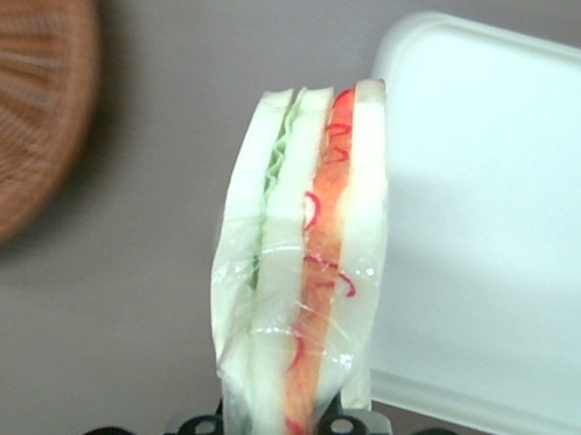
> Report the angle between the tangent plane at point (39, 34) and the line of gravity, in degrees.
88
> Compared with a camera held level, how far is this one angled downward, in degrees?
78
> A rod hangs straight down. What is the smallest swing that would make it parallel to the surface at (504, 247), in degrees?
90
